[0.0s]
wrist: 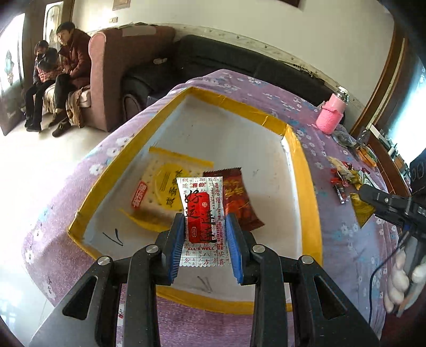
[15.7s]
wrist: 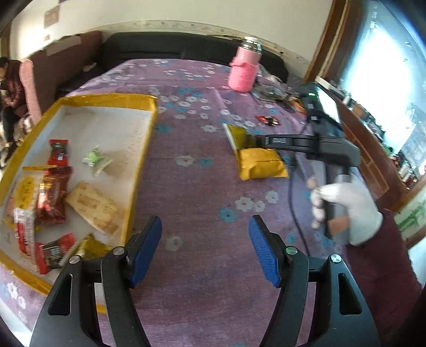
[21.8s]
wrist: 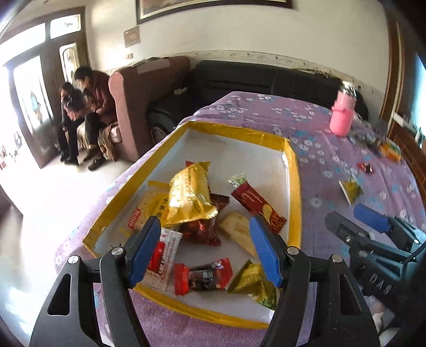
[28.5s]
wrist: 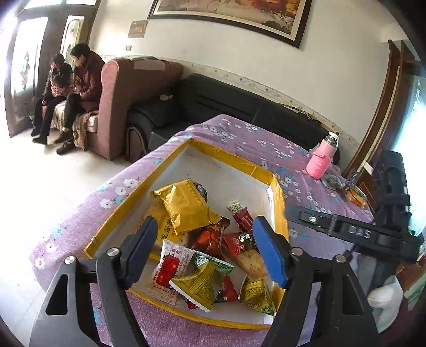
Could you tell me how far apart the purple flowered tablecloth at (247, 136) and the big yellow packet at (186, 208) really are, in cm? 51.2 cm
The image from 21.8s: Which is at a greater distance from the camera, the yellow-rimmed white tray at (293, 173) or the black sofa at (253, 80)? The black sofa
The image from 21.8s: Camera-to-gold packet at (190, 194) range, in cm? 17.5 cm
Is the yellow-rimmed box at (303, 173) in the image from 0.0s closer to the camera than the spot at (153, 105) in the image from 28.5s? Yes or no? Yes
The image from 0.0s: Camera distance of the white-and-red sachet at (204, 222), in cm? 11.7 cm
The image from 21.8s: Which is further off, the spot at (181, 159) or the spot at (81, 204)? The spot at (81, 204)
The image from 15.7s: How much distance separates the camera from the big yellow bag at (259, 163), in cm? 23.9 cm
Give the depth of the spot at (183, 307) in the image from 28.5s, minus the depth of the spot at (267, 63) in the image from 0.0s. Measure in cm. -104.5 cm
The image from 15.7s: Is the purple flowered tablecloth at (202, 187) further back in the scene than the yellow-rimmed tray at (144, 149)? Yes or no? Yes
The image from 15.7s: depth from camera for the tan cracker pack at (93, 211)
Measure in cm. 14.7 cm
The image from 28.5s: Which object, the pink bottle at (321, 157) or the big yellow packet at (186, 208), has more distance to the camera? The pink bottle
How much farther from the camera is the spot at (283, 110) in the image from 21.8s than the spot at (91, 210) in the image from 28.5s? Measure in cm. 34.4 cm
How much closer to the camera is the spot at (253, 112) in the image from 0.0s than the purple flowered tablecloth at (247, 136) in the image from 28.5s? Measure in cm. 32.9 cm
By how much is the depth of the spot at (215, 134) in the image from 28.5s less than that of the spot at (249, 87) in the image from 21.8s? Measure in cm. 84.5 cm
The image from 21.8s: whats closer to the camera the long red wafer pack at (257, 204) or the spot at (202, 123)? The long red wafer pack at (257, 204)
